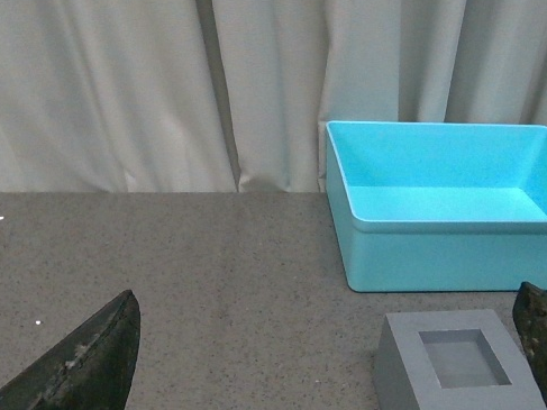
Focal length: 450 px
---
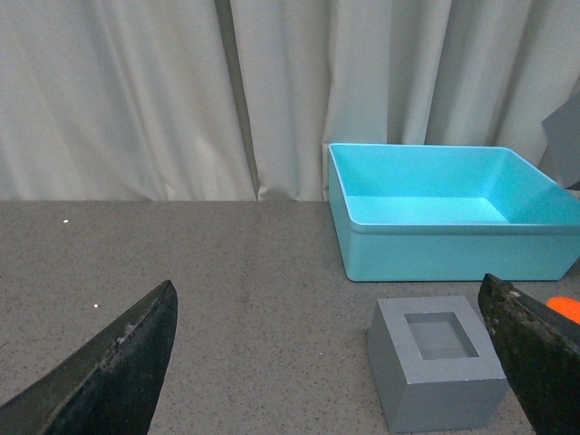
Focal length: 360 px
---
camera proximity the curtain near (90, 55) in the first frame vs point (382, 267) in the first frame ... point (382, 267) in the first frame
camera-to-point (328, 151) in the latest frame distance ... 23.7 inches
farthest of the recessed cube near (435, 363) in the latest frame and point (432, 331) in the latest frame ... point (432, 331) in the latest frame
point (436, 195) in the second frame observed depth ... 26.3 inches
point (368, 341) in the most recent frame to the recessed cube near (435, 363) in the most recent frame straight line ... 3.8 inches
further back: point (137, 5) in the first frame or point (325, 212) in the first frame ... point (325, 212) in the first frame
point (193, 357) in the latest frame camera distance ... 15.0 inches
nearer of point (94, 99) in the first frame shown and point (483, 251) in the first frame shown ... point (483, 251) in the first frame shown
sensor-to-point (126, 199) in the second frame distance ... 25.4 inches
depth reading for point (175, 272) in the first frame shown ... 19.8 inches
